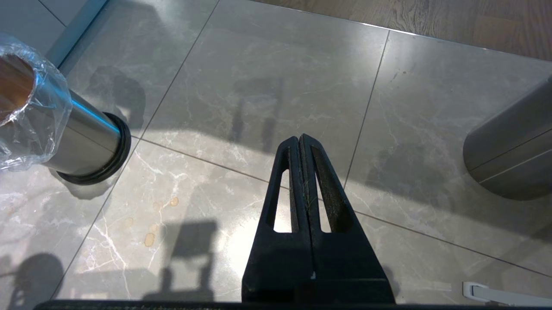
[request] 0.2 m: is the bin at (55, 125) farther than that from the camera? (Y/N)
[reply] Y
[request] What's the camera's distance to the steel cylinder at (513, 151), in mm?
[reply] ~569 mm
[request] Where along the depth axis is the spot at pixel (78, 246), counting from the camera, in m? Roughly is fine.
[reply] ~0.71 m
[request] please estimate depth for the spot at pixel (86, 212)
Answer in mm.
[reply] ~738 mm
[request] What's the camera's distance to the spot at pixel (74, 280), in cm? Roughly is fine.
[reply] ~68 cm
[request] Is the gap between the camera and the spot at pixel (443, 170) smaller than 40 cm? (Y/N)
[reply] N
